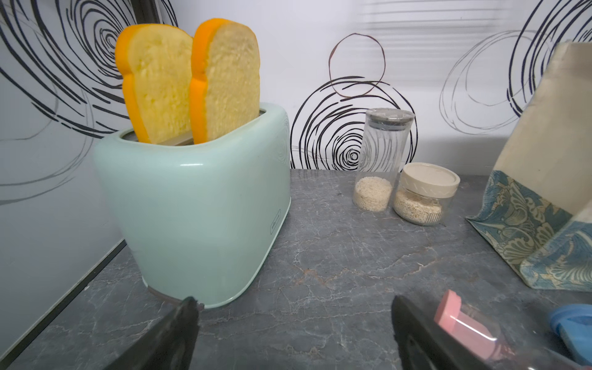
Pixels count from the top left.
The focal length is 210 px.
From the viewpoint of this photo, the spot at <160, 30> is 7.0 in away.
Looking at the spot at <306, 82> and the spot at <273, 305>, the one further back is the spot at <306, 82>.
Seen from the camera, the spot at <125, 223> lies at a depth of 6.8 in.
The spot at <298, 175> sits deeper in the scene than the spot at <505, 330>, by 10.6 in.
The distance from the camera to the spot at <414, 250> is 11.6 in.
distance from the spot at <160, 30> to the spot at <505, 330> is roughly 16.6 in
